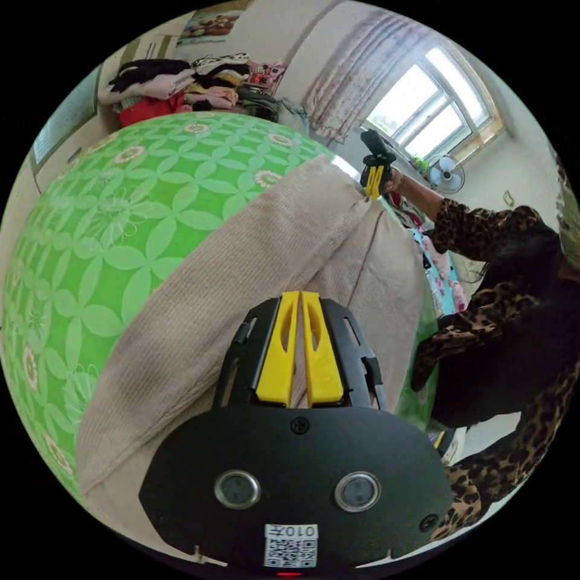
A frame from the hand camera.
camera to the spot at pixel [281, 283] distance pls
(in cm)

20.1 cm.

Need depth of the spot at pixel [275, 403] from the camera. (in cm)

6.0 cm.

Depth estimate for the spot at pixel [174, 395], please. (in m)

0.117 m.

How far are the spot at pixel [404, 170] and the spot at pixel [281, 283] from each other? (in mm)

2910 mm.

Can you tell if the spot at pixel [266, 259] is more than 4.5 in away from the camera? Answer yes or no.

Yes.

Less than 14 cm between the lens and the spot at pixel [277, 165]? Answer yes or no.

No.

